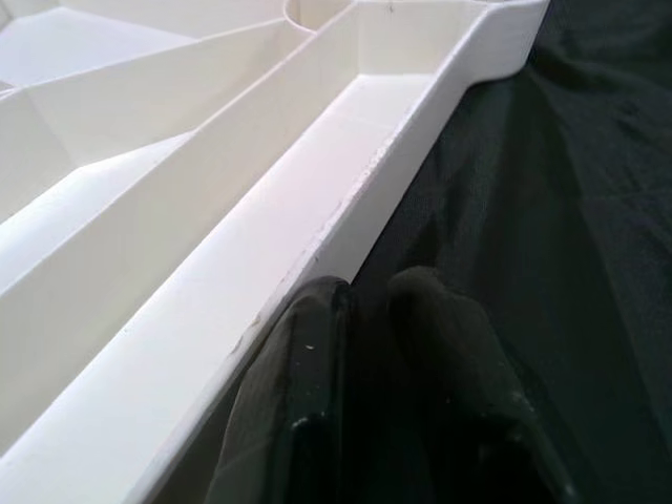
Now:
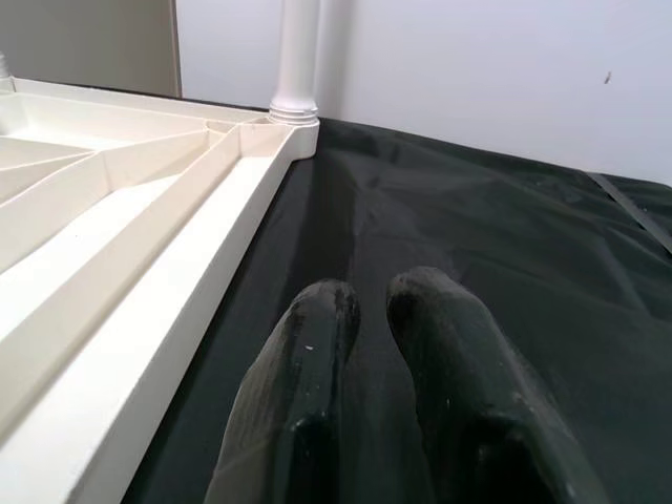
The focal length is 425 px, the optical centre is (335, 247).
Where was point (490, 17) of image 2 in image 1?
out of view
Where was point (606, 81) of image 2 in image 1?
out of view
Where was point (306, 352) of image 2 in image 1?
on the gripper
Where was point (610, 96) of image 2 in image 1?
out of view
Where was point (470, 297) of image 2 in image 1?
on the gripper
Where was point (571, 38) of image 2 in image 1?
out of view
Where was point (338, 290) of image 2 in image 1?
on the gripper
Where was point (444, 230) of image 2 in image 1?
out of view
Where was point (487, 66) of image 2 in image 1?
out of view
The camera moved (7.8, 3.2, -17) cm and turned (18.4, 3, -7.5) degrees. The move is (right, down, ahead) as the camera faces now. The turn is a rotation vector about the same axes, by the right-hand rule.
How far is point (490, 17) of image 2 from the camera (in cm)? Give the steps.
In image 1: out of view, so can't triangulate
Depth ≈ 44.5 cm
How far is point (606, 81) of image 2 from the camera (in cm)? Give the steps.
In image 1: out of view, so can't triangulate
Depth ≈ 44.3 cm
